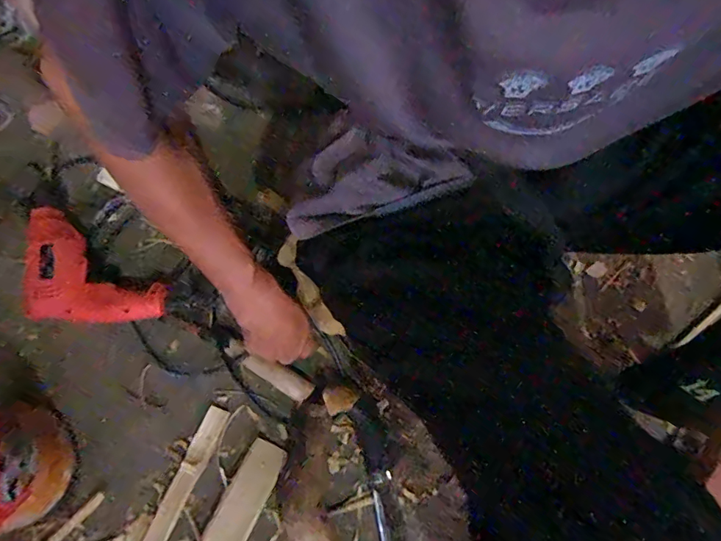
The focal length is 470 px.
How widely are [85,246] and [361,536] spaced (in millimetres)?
523

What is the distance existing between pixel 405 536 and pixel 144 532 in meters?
0.316

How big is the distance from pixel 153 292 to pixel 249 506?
288 millimetres

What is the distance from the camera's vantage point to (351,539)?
560mm

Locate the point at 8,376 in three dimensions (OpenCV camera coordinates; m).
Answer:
(-0.412, 0.125, 0.548)

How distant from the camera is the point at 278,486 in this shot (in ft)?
1.890

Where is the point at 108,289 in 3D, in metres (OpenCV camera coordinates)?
(-0.322, 0.024, 0.601)

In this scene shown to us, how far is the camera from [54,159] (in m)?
0.706

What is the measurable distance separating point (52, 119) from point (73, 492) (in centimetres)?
51.0

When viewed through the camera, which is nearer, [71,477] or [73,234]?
[71,477]

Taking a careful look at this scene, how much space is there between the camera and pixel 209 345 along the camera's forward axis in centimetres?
62.2

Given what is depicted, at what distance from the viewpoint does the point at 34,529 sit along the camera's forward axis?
0.547m

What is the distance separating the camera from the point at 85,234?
0.644 meters

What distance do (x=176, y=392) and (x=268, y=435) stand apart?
134 millimetres

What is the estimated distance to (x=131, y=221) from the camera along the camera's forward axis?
2.240ft

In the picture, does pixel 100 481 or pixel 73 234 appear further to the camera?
pixel 73 234

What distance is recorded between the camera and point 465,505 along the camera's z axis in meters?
0.569

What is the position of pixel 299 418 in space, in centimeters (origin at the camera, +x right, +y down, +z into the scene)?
(-7.9, 19.3, 60.3)

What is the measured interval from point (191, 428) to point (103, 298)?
0.198 metres

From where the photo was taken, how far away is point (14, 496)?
48.5cm

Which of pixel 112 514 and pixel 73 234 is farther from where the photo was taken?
pixel 73 234
